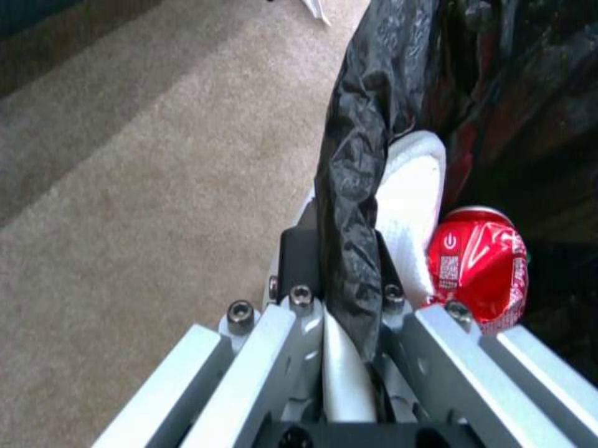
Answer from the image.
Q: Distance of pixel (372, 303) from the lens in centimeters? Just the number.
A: 9
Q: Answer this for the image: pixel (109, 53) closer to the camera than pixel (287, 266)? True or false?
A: false
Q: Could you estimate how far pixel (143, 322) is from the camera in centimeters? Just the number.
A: 38
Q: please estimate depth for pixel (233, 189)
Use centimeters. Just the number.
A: 49
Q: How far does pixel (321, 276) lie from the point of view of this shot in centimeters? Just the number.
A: 11
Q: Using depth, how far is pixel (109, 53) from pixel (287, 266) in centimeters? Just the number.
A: 54
